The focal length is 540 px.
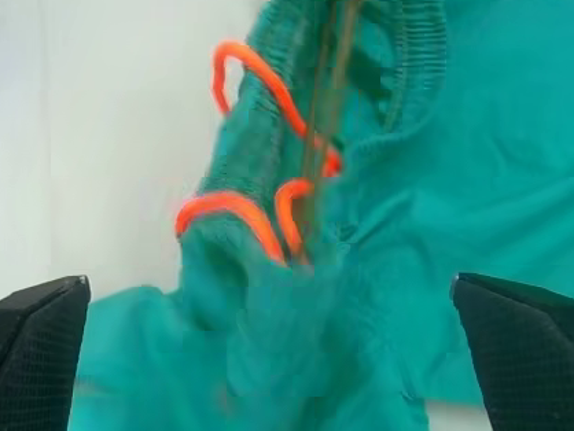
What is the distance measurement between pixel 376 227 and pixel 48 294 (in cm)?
17.8

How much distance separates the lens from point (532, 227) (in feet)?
0.775

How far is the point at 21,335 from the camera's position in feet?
0.224

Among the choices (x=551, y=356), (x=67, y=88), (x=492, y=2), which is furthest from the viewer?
(x=67, y=88)

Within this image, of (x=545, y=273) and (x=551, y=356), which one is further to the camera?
(x=545, y=273)

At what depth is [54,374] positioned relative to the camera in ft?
0.260

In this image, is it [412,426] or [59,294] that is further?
[412,426]

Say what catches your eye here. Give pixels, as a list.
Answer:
- thin wire hanger (343, 51)

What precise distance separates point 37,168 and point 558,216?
338mm

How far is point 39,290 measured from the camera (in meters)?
0.089

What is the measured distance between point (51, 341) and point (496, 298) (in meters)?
0.073

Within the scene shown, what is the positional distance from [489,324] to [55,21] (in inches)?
19.03

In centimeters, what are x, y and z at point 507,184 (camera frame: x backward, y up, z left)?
(-24.9, 1.3, -9.6)

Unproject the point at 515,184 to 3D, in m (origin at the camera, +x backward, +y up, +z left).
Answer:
(-0.248, 0.013, -0.099)

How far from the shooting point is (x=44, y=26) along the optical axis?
18.44 inches

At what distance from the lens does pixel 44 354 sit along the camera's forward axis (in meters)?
0.075

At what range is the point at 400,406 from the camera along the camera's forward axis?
21.3 centimetres

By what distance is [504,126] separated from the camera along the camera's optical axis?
0.259 meters
